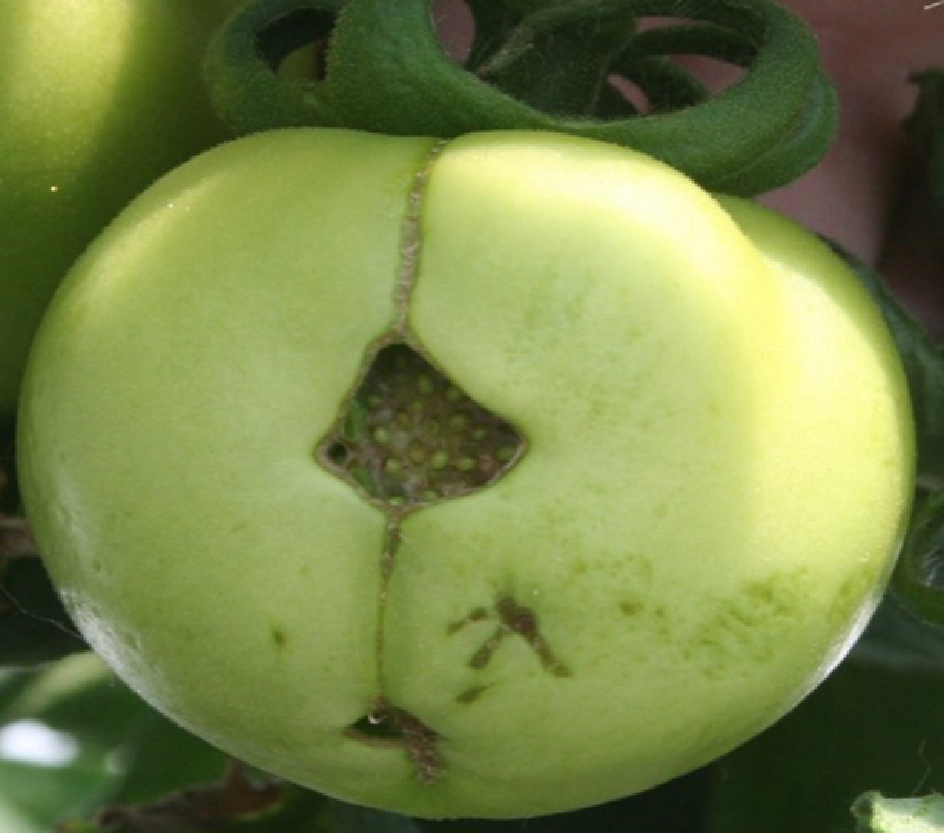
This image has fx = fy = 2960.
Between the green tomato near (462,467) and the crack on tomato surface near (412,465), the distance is 0.004 m.
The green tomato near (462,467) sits 0.245 m from the camera.
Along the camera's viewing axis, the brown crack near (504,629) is 0.242 m out.
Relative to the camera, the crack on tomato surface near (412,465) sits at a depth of 0.247 m.
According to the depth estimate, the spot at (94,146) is 0.281 m from the camera.
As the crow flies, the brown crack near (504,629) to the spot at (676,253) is 0.034 m.
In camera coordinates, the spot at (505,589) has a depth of 0.240 m.
